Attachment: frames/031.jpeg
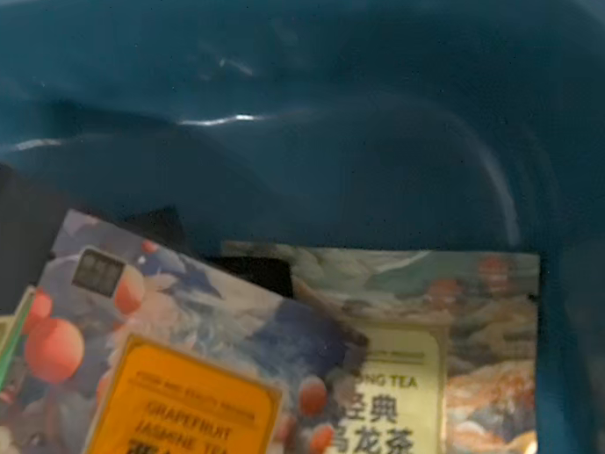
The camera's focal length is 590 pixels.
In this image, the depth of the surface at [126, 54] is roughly 126mm.
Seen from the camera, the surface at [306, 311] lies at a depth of 130mm.
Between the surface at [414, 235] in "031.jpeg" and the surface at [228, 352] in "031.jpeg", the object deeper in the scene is the surface at [414, 235] in "031.jpeg".
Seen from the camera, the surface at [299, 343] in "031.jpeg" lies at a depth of 127mm.
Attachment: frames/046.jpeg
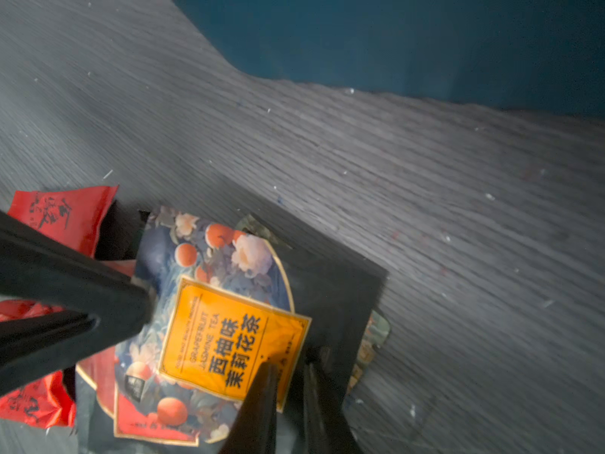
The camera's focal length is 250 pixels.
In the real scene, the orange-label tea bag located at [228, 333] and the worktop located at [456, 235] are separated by 87mm, point to point.
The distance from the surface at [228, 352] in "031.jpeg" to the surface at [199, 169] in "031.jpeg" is 56mm.
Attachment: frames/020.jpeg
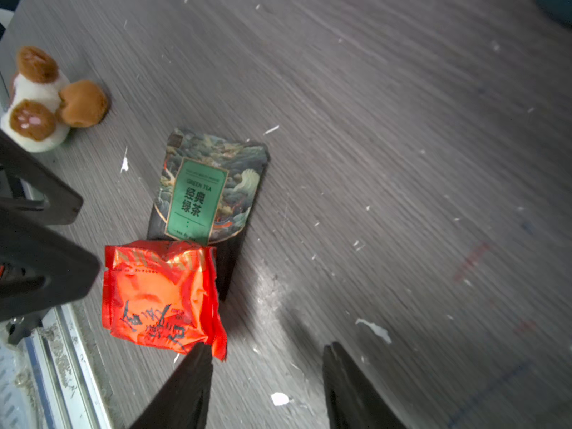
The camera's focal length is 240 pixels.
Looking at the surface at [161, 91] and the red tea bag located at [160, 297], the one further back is the surface at [161, 91].
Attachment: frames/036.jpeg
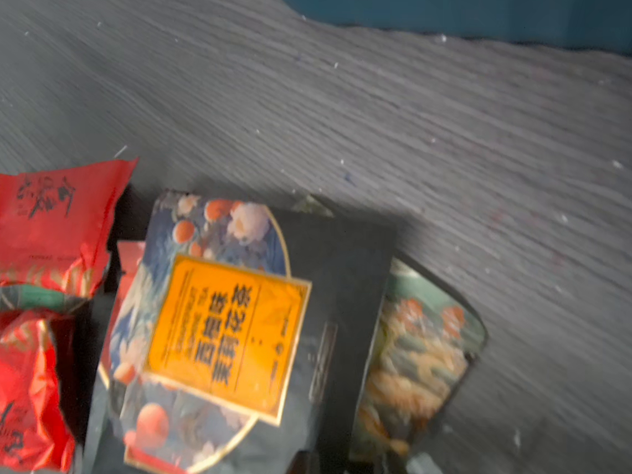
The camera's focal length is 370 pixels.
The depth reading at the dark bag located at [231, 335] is 107mm.
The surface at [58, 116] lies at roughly 215mm from the camera.
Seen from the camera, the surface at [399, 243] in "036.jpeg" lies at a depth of 118mm.
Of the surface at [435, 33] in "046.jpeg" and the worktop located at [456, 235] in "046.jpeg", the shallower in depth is the surface at [435, 33] in "046.jpeg".
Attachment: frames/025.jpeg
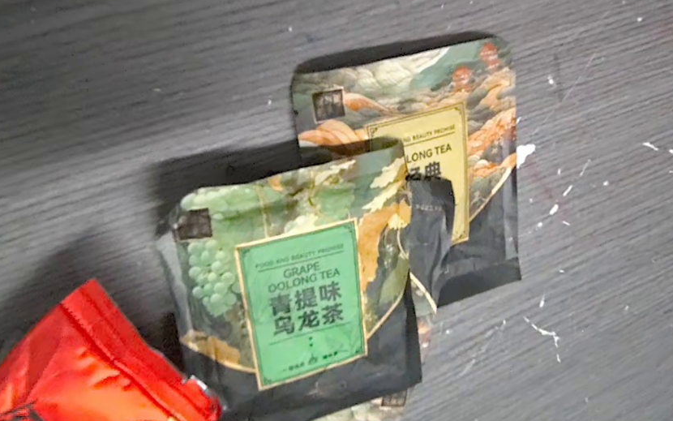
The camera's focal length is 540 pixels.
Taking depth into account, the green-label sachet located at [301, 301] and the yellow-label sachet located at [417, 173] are 53mm apart.
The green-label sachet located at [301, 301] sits 168mm from the camera.
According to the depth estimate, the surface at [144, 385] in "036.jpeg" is 115mm from the camera.
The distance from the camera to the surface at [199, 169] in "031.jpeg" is 160mm.
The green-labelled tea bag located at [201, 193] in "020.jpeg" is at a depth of 140mm.
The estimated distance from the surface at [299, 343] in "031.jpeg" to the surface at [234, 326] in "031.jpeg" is 15mm.
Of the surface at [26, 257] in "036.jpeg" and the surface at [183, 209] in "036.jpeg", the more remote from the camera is the surface at [26, 257] in "036.jpeg".
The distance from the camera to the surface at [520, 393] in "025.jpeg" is 232mm.
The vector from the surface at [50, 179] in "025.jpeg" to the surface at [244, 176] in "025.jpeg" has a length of 51mm.
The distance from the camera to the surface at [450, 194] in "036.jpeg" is 113mm.
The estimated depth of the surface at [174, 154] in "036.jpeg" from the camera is 170mm.
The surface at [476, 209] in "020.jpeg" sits 102mm from the camera.
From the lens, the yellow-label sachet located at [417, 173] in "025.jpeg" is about 176mm away.
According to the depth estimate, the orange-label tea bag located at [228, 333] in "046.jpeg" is 87mm from the camera.
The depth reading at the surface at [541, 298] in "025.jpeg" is 220mm.
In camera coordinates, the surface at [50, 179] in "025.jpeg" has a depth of 150mm.
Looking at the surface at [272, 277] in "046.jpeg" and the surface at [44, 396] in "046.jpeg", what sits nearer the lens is the surface at [272, 277] in "046.jpeg".
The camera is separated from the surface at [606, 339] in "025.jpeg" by 241mm.
